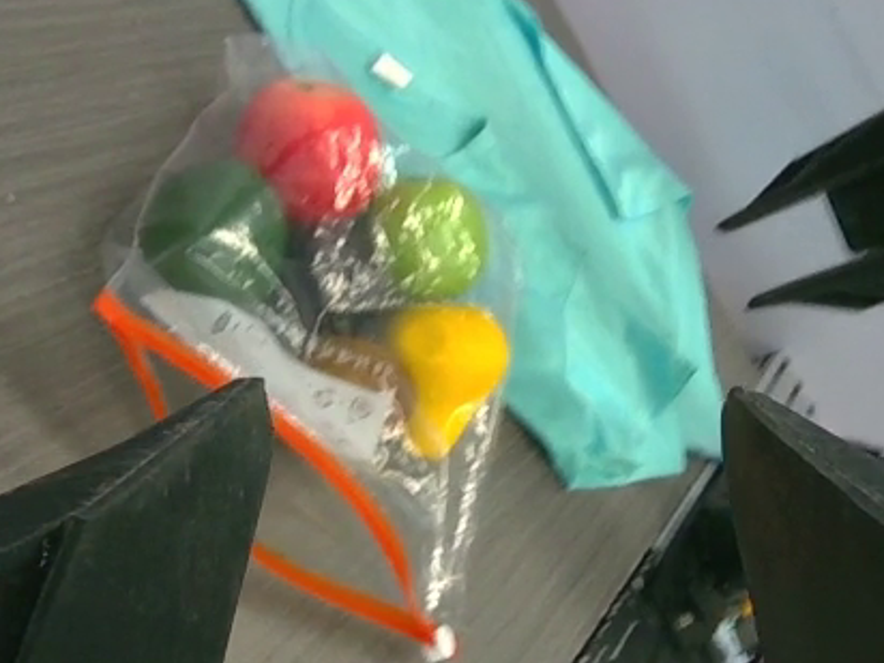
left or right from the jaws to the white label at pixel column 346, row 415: left
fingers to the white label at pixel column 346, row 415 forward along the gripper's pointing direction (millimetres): 132
